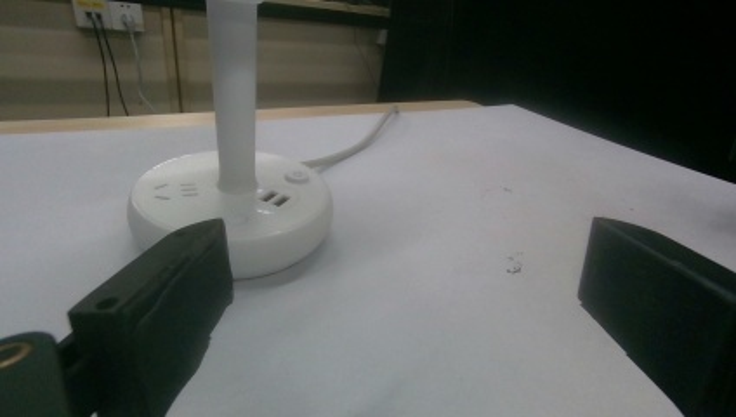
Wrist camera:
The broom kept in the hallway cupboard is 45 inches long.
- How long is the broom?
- 45 inches
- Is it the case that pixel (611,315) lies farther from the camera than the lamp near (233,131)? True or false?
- false
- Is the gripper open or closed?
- Open
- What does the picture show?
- A white round base with sockets, a button and an upright stem stands on a white-covered table, seen between two dark gripper fingers.
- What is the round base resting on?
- A white-covered table
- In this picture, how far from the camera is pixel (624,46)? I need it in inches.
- approximately 29.1 inches
